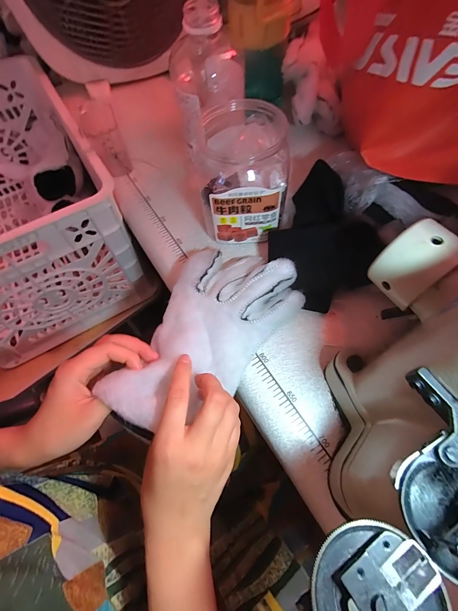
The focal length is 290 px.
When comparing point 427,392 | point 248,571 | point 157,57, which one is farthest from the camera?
point 157,57

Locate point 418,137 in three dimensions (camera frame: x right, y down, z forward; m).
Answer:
(0.184, -0.164, 0.283)

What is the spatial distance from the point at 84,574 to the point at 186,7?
21.23 inches

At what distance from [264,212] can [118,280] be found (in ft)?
1.10

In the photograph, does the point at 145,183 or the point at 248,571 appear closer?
the point at 248,571

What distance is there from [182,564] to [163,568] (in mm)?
14

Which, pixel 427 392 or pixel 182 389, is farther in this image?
pixel 182 389

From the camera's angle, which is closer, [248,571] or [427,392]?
[427,392]

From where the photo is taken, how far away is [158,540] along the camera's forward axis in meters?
0.22

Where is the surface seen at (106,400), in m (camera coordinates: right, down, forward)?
(-0.106, 0.082, 0.251)

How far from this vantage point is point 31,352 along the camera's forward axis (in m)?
0.56

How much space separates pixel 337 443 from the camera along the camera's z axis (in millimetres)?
285

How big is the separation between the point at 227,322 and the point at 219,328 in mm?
11

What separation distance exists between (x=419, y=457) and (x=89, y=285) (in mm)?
516

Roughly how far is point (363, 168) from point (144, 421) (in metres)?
0.36

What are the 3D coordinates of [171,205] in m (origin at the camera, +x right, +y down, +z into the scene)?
(-0.087, -0.151, 0.439)

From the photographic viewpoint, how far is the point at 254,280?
0.33 m

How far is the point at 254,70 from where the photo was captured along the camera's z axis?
41.5 centimetres

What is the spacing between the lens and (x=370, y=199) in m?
0.33

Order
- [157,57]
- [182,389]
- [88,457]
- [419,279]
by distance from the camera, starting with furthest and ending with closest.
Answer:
[157,57], [88,457], [182,389], [419,279]

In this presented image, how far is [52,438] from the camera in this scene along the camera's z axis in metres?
0.24

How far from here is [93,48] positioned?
1.745ft

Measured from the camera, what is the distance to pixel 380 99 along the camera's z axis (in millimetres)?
269
